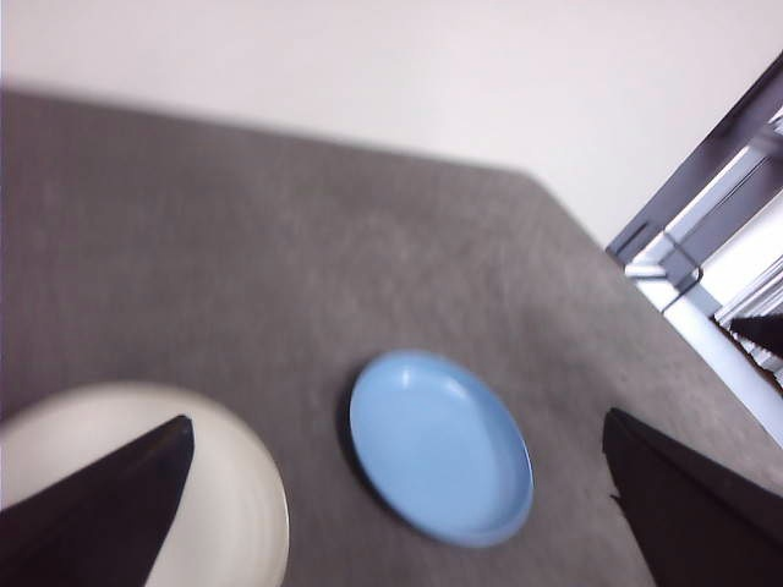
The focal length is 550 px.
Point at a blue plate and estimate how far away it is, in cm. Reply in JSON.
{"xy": [438, 443], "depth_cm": 54.6}
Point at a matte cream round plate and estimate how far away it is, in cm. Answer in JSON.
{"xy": [226, 538], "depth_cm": 39.1}
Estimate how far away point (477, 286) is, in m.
0.803
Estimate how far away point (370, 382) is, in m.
0.540
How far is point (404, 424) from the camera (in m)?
0.539
